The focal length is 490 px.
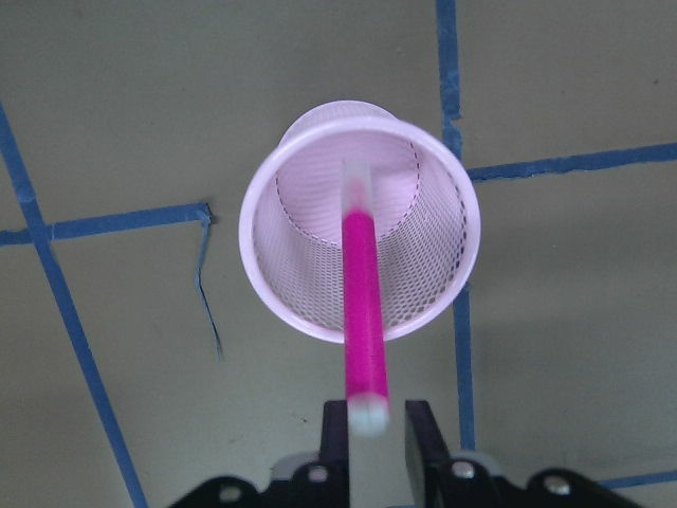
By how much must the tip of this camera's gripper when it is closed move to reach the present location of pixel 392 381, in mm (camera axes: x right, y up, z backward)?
(23, -26, -164)

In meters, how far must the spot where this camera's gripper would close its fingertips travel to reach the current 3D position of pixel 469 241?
0.075

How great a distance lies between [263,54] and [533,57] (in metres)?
0.139

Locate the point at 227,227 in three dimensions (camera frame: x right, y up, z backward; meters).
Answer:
(-0.065, 0.016, -0.283)

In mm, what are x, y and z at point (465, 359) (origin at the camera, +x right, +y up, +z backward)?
(81, -68, -320)

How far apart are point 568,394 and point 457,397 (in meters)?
0.075

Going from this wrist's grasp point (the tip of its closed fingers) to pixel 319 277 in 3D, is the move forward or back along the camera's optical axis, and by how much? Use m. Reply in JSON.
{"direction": "forward", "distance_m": 0.075}

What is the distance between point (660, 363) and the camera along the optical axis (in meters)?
0.325

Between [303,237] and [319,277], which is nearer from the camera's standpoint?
[319,277]

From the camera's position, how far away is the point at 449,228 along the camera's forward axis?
0.676 feet

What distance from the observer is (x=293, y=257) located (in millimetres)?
237

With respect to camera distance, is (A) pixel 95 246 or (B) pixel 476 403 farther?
(B) pixel 476 403

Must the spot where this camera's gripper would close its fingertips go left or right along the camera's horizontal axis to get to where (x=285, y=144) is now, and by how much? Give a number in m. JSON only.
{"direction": "left", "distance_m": 0.031}

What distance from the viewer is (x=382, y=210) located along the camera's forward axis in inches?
10.76

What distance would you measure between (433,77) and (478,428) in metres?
0.233

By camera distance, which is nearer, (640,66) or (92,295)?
(640,66)

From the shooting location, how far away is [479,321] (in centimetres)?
30.9

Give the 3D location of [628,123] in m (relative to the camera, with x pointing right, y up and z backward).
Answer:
(0.158, 0.072, -0.268)

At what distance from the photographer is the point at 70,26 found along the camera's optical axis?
0.799 ft

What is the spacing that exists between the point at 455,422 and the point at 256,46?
0.267 m

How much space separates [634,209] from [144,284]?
0.957 feet

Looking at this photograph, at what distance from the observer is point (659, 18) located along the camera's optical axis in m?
0.250

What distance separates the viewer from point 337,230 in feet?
0.916

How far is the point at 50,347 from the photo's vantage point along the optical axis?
1.009ft

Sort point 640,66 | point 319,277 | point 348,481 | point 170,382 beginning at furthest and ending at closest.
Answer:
point 170,382
point 640,66
point 319,277
point 348,481

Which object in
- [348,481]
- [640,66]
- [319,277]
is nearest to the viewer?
[348,481]

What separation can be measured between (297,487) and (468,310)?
218 millimetres
